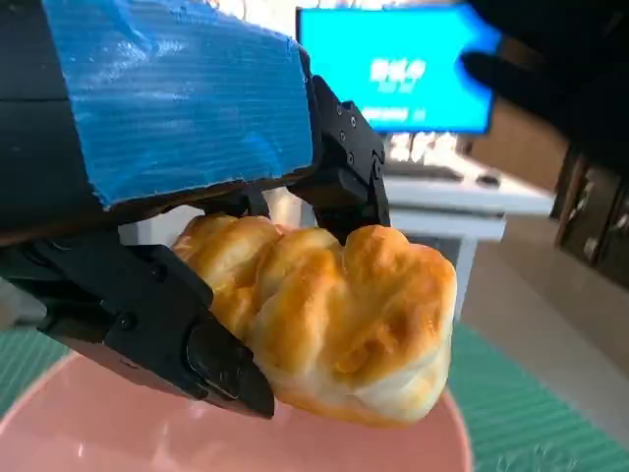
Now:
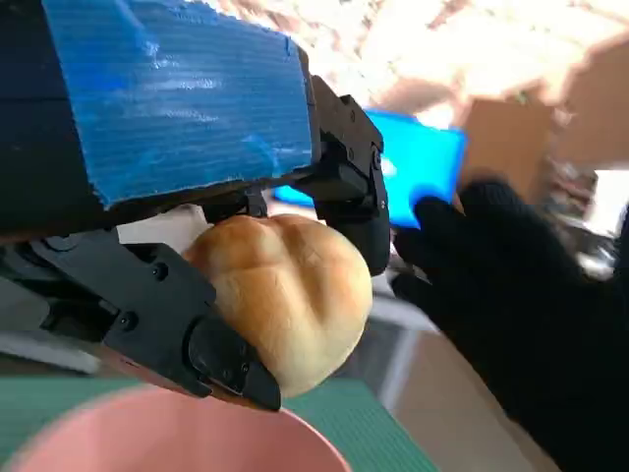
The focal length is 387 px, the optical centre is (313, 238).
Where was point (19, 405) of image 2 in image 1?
[63, 348]
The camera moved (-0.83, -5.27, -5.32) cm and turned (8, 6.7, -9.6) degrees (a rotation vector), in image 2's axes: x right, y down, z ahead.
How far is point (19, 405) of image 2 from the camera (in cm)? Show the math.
Same point in image 1: (63, 348)
Lens distortion: small
Corrected for the turn = (63, 348) rotated by (-8, -6.7, 9.6) degrees = (-43, 368)
Disparity in x = -43 - 19 = -62 px
Pixels from centre = -43 - 313 = -356 px
Depth = (focal length * move right - pixels from centre * move ahead) / disparity = (387 * (-0.83) - (-356) * (-5.32)) / (-62) = (-321.21 - 1893.92) / (-62) = -2215.13 / (-62) = 35.7 cm
